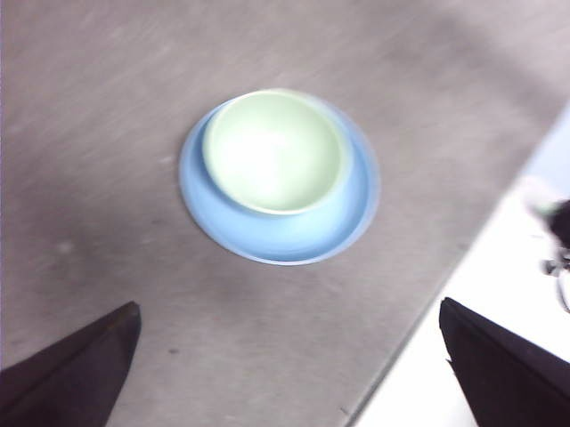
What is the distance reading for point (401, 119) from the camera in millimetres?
514

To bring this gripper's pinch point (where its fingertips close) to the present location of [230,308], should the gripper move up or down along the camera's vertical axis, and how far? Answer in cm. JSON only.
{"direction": "down", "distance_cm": 5.8}

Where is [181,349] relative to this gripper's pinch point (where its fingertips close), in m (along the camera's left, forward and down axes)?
(0.097, 0.229, 0.088)

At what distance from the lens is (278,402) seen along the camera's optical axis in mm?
351

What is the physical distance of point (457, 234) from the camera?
46.0 centimetres

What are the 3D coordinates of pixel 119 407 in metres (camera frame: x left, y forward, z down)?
(0.138, 0.327, 0.156)

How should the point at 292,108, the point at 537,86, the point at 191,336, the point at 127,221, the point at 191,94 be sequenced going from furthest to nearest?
the point at 537,86, the point at 191,94, the point at 292,108, the point at 127,221, the point at 191,336

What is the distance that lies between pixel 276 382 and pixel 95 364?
28.5 centimetres

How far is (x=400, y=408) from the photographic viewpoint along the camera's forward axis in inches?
14.64

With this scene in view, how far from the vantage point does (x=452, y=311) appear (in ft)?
0.361

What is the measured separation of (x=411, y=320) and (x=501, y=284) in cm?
11.9

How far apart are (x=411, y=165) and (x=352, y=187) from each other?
9.3cm

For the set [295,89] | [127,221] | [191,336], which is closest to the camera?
[191,336]

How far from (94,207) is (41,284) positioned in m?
0.081

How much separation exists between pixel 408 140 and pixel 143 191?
0.315m

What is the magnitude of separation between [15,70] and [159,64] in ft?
0.485

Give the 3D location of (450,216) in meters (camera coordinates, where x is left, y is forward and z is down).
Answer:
(-0.183, 0.468, 0.003)

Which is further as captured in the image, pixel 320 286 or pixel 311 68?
pixel 311 68

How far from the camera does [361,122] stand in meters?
0.499

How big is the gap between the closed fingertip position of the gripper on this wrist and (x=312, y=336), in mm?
272

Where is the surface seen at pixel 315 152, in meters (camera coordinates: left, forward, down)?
(-0.026, 0.437, -0.067)

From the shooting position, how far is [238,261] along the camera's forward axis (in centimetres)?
39.5

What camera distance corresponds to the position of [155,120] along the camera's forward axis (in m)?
0.441

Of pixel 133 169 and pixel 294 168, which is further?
pixel 294 168

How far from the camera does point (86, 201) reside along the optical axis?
0.389m

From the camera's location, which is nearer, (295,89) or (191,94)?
(191,94)

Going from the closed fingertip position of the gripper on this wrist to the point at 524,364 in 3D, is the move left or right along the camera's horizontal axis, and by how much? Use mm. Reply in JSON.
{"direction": "right", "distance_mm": 46}
